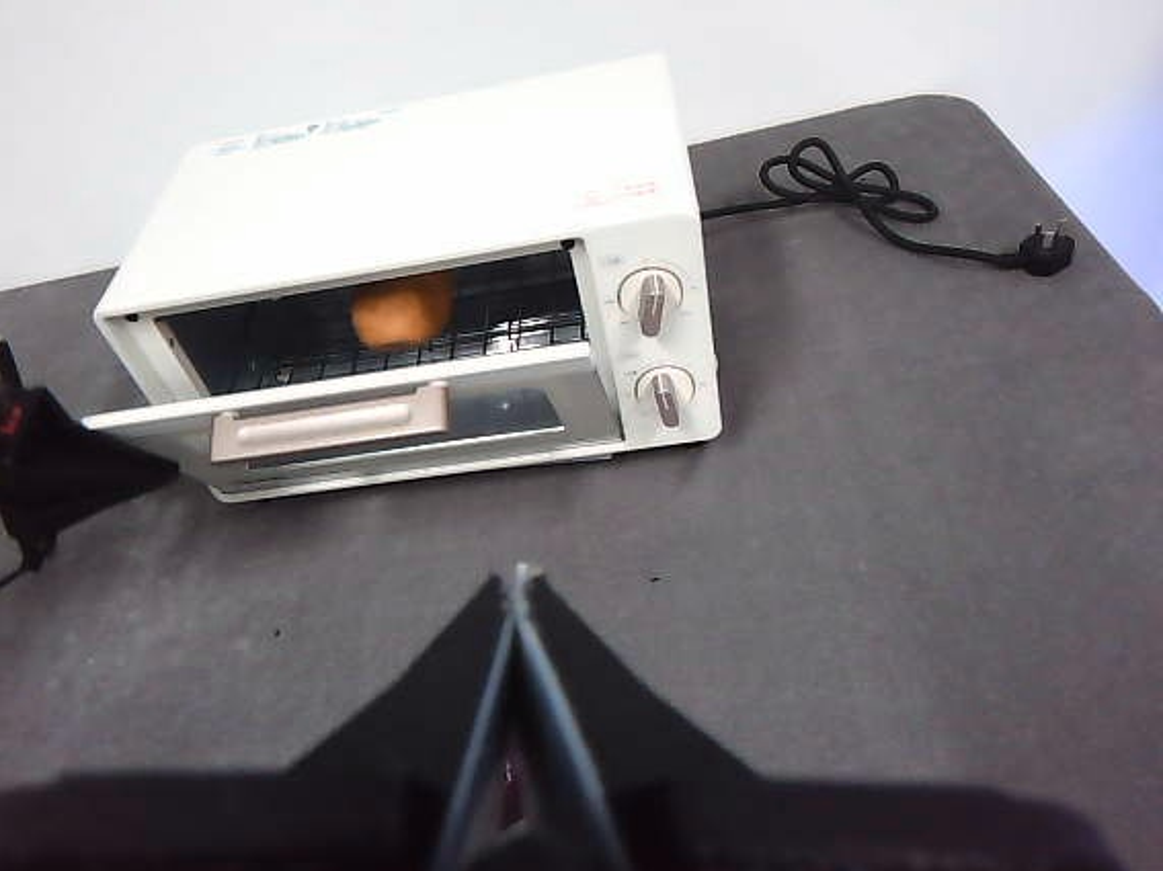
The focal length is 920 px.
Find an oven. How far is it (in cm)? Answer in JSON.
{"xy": [423, 154], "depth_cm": 60.4}
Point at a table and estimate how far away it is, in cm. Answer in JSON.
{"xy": [878, 546], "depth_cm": 55.7}
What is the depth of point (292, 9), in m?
0.833
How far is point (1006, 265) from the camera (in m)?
0.710
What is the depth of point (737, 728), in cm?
49.3
